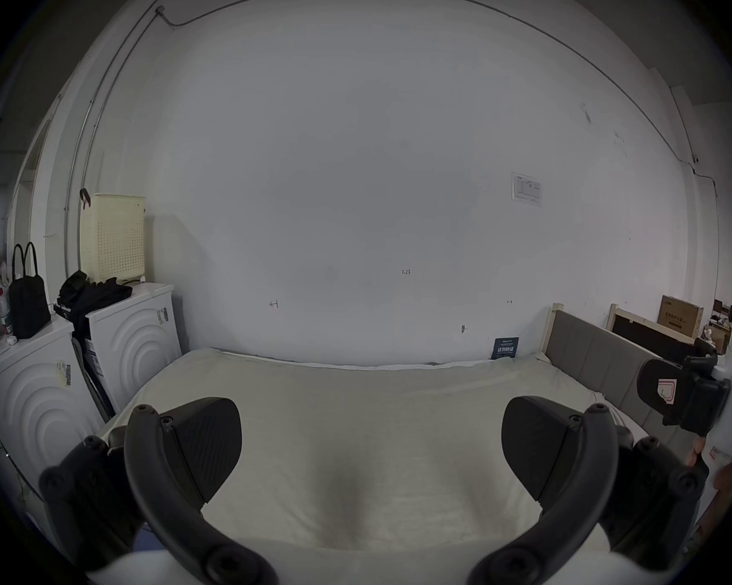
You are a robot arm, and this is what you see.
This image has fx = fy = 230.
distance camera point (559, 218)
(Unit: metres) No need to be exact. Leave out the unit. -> 1.02
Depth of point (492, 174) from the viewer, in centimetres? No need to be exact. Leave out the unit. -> 98
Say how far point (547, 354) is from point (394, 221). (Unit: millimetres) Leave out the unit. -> 1181
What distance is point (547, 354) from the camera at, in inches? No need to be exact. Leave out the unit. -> 42
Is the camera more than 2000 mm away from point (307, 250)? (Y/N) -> N
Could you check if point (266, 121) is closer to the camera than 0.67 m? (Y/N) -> N
